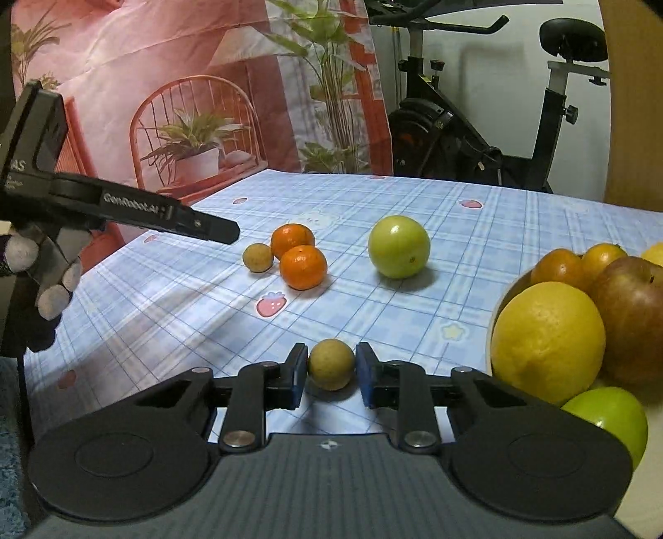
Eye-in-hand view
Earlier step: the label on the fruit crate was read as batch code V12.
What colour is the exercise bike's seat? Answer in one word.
Black
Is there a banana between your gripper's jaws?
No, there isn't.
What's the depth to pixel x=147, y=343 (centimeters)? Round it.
About 20 centimeters.
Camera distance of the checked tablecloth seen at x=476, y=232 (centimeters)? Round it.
About 26 centimeters.
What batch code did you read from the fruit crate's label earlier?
Batch code V12
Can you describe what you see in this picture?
A gripper holds a small round brownish fruit over a table with a checked cloth, with other fruit on the table and in a bowl, another robotic gripper at the left, and an exercise bike in the background.
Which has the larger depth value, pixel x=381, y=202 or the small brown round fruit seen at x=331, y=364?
Pixel x=381, y=202.
